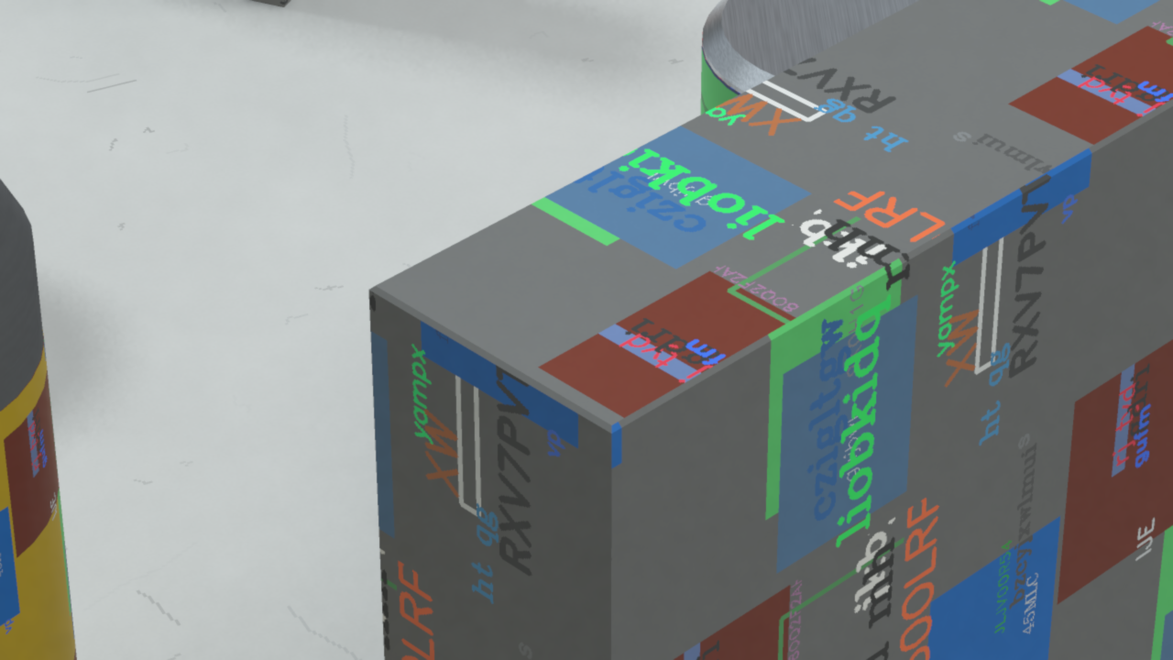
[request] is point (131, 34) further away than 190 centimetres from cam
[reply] No
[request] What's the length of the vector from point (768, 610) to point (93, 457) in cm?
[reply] 26.2
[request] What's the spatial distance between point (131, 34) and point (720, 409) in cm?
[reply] 45.0
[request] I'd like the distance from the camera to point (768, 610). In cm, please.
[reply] 64.9
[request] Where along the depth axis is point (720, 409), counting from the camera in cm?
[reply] 61.3
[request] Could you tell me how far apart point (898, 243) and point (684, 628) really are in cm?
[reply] 7.5
